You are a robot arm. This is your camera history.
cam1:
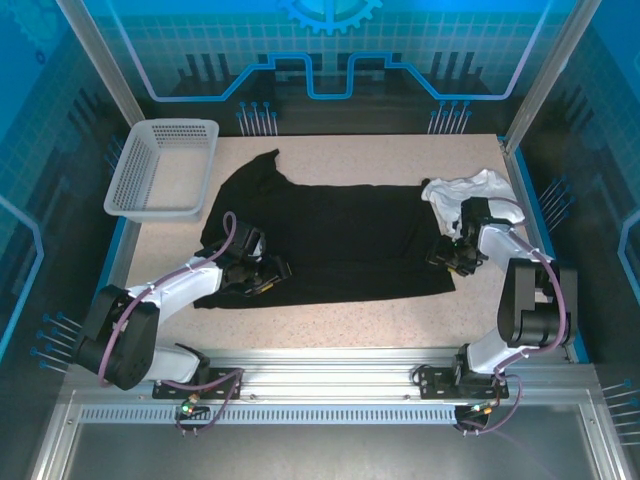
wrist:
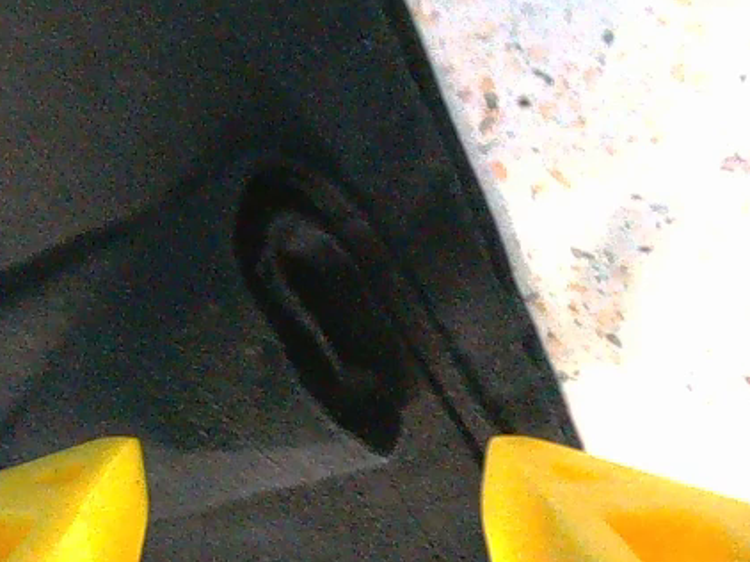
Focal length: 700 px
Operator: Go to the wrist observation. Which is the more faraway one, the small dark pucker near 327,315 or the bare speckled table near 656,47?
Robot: small dark pucker
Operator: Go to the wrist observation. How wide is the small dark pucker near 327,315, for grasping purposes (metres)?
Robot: 0.02
